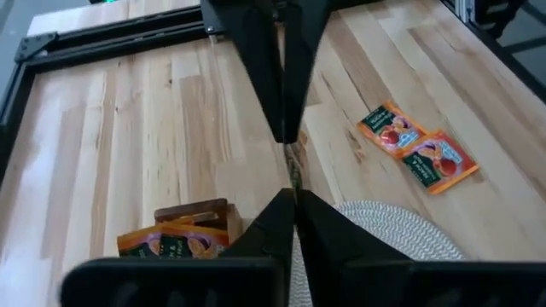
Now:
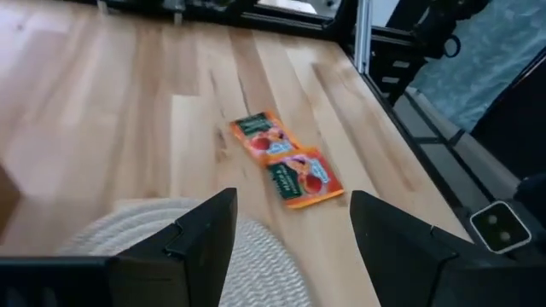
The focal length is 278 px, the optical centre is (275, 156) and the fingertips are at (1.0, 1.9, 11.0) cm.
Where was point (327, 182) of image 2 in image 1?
[460, 161]
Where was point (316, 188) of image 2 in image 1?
[452, 170]
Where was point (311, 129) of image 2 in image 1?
[430, 108]
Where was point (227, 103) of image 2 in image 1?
[346, 103]
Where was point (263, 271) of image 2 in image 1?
[427, 251]
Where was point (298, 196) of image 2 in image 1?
[437, 181]
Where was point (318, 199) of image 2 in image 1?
[456, 179]
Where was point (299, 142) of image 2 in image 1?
[423, 127]
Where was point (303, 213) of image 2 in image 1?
[445, 195]
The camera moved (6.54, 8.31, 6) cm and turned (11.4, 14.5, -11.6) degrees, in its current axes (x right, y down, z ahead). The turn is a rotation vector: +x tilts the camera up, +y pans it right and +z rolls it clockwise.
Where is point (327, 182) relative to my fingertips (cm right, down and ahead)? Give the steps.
In image 1: (460, 161)
Lens distortion: small
With the camera's turn undone = (460, 161) rotated by (-11.4, -14.5, 11.6) degrees = (367, 241)
Disparity in y = 241 - 182 = 59 px
Pixels from centre = 241 - 156 = 85 px
Depth = (focal length · move down - pixels from centre · move ahead) / disparity = (278 · 8.31 - 85 · 6) / 59 = (2310.18 - 510) / 59 = 1800.18 / 59 = 30.5 cm
Right of the camera = (x - centre x) · depth / focal length = (327 - 275) · 30.5 / 278 = 5.7 cm
Down from the camera = (y - centre y) · depth / focal length = (182 - 156) · 30.5 / 278 = 2.9 cm
From the fingertips = (right, down, depth) - fingertips = (5.7, 2.9, 30.5) - (1.0, 1.9, 11.0) = (4.7, 1.0, 19.5) cm
Between the fingers? no
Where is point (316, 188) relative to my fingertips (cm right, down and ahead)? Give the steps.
In image 1: (452, 170)
Lens distortion: small
With the camera's turn undone = (452, 170) rotated by (-11.4, -14.5, 11.6) degrees = (359, 248)
Disparity in y = 248 - 188 = 60 px
Pixels from centre = 248 - 156 = 92 px
Depth = (focal length · move down - pixels from centre · move ahead) / disparity = (278 · 8.31 - 92 · 6) / 60 = (2310.18 - 552) / 60 = 1758.18 / 60 = 29.3 cm
Right of the camera = (x - centre x) · depth / focal length = (316 - 275) · 29.3 / 278 = 4.3 cm
Down from the camera = (y - centre y) · depth / focal length = (188 - 156) · 29.3 / 278 = 3.4 cm
From the fingertips = (right, down, depth) - fingertips = (4.3, 3.4, 29.3) - (1.0, 1.9, 11.0) = (3.3, 1.5, 18.3) cm
Between the fingers? no
